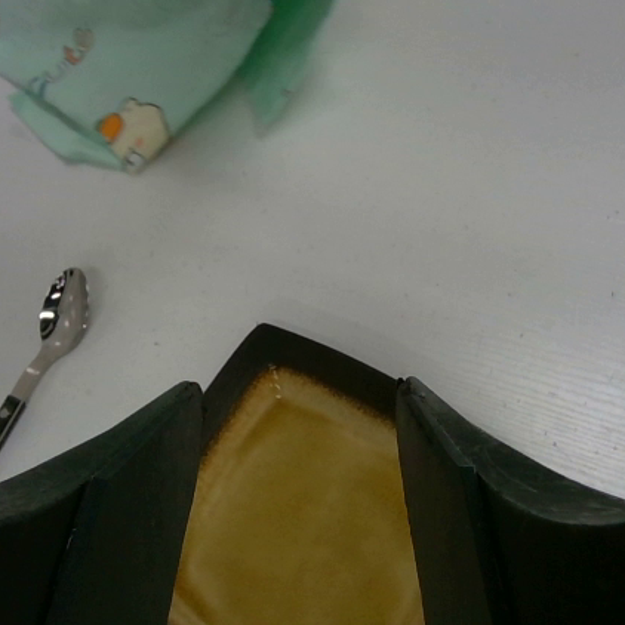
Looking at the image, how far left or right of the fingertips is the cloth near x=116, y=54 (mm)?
160 millimeters left to line up with the cloth.

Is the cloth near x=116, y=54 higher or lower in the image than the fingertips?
The cloth near x=116, y=54 is higher in the image.

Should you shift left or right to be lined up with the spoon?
left

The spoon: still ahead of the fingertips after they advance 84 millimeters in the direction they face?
Yes

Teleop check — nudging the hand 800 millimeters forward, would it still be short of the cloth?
No

